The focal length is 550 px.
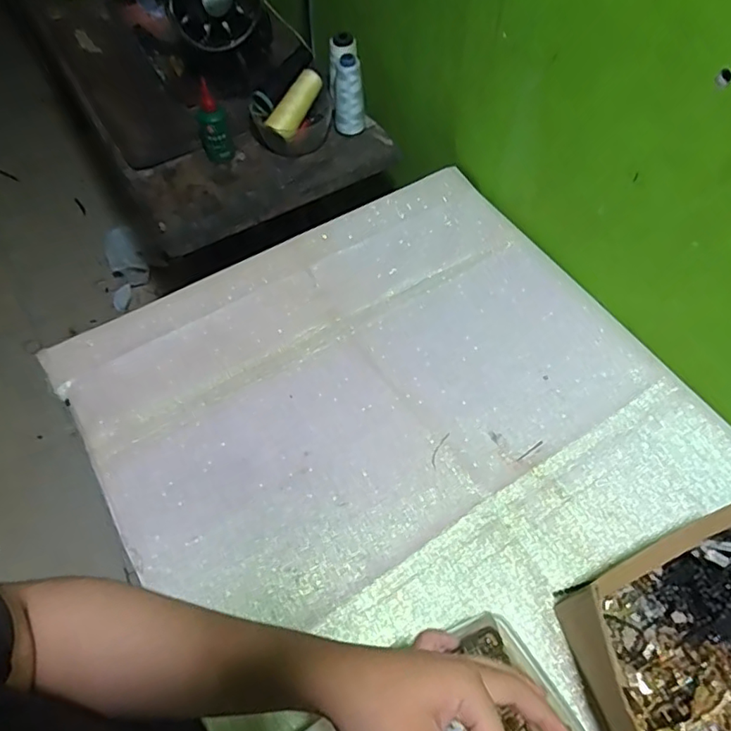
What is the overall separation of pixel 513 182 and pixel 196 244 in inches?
17.40

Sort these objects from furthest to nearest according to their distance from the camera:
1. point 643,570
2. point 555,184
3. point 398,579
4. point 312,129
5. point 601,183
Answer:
point 312,129 → point 555,184 → point 601,183 → point 398,579 → point 643,570

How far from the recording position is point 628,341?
66.0 cm

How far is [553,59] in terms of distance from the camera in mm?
571

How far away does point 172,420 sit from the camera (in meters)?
0.614

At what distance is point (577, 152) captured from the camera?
0.611 m

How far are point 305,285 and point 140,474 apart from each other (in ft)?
0.964

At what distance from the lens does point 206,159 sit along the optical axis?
82.4cm

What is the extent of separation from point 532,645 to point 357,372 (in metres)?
0.327

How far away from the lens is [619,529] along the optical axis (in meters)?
0.543

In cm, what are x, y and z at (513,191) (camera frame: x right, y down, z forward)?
(19.8, -23.4, 74.0)

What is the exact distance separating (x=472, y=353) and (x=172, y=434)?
0.357m

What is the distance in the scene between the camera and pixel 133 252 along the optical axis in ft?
5.037

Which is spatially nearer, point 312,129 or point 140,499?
point 140,499

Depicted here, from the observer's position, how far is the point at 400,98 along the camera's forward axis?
827mm

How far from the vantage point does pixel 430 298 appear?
700mm

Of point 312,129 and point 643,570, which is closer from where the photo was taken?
point 643,570

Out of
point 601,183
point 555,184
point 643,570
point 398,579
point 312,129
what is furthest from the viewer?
point 312,129

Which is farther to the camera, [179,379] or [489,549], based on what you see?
[179,379]

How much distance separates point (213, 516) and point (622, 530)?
40.9 centimetres

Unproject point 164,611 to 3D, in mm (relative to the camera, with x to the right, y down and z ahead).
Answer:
(-119, 146, 327)

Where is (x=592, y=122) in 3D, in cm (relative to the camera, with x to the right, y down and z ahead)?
(23.6, -25.2, 57.3)

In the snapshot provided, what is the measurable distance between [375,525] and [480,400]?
184mm
